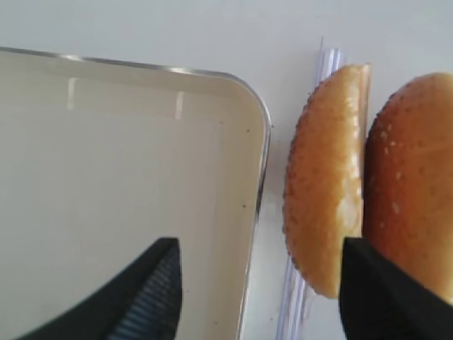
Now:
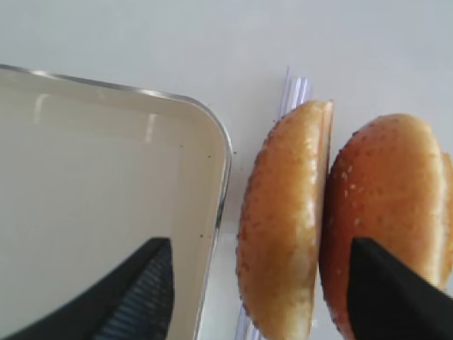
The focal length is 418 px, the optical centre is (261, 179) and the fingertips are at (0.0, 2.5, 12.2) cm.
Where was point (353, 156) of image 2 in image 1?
[392, 115]
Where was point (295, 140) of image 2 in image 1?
[336, 99]
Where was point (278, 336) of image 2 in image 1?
[327, 284]
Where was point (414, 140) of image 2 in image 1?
[452, 94]
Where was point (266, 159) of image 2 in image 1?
[308, 120]
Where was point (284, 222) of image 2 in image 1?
[330, 175]
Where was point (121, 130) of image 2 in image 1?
[159, 108]
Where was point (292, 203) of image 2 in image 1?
[337, 157]
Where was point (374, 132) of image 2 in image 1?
[412, 91]
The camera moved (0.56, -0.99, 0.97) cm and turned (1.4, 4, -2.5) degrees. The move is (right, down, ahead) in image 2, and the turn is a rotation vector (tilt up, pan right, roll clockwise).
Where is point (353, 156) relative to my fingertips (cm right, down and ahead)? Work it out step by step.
Same point in image 1: (392, 115)
Lens distortion: small
With the camera's turn undone = (392, 115) rotated by (-1.4, -4, 2.5) degrees = (363, 132)
Parallax in y = 132 - 156 = -24 px
Pixels from centre = 132 - 179 = -47 px
Depth = (focal length × move down - pixels from centre × move ahead) / parallax = (418 × (-0.99) - (-47) × 0.97) / (-24) = (-413.82 - (-45.59)) / (-24) = -368.23 / (-24) = 15.3 cm
Right of the camera = (x - centre x) × depth / focal length = (353 - 261) × 15.3 / 418 = 3.4 cm
Down from the camera = (y - centre y) × depth / focal length = (156 - 179) × 15.3 / 418 = -0.8 cm
Offset = (right, down, depth) - fingertips = (3.4, -0.8, 15.3) - (0.0, 2.5, 12.2) = (3.4, -3.3, 3.1) cm
Would closing now pinch that exact spot? no
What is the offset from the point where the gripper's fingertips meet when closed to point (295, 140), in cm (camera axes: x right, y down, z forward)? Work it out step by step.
Same point in image 1: (336, 99)
Lens distortion: small
With the camera's turn undone = (336, 99) rotated by (-1.4, -4, 2.5) degrees = (309, 113)
Parallax in y = 113 - 140 = -27 px
Pixels from centre = 113 - 179 = -66 px
Depth = (focal length × move down - pixels from centre × move ahead) / parallax = (418 × (-0.99) - (-66) × 0.97) / (-27) = (-413.82 - (-64.02)) / (-27) = -349.8 / (-27) = 13.0 cm
Right of the camera = (x - centre x) × depth / focal length = (295 - 261) × 13.0 / 418 = 1.1 cm
Down from the camera = (y - centre y) × depth / focal length = (140 - 179) × 13.0 / 418 = -1.2 cm
Offset = (right, down, depth) - fingertips = (1.1, -1.2, 13.0) - (0.0, 2.5, 12.2) = (1.1, -3.7, 0.8) cm
Would closing now pinch that exact spot? no
